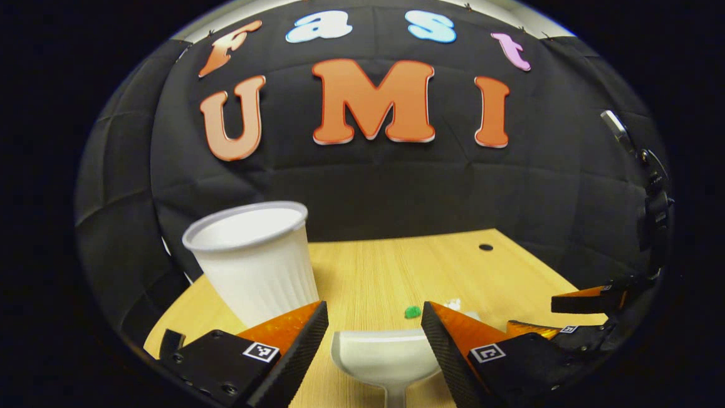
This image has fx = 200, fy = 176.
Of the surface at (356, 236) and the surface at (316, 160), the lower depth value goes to the surface at (316, 160).
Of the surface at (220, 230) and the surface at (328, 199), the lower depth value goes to the surface at (220, 230).
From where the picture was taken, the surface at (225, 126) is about 0.460 metres away.
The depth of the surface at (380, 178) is 0.518 metres.
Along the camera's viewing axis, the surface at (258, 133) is 0.468 metres out.
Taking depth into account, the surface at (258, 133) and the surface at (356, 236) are 0.449 metres apart.
